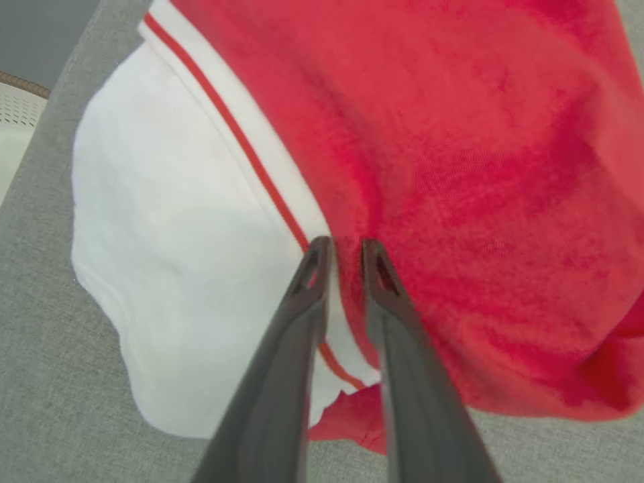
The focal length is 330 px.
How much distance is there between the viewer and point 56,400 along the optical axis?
0.474ft

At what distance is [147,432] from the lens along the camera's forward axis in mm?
143

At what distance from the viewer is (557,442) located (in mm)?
152

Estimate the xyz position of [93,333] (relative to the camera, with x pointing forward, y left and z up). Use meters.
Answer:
(0.144, 0.099, -0.040)

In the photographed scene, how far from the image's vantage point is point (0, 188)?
45.5 cm

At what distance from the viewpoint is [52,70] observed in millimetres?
479

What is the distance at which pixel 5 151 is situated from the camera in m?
0.451

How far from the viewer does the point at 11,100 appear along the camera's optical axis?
384 mm

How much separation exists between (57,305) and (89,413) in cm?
4.9

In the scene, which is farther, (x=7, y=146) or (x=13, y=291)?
(x=7, y=146)

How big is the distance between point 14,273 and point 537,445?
0.841 feet

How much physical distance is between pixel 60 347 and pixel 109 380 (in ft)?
0.089

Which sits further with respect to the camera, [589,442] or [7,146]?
[7,146]

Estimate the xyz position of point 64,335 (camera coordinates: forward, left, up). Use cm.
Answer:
(14.5, 11.3, -4.1)

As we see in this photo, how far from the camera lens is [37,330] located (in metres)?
0.146

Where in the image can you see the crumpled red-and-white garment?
[473,168]

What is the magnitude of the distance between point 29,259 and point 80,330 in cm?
4.1
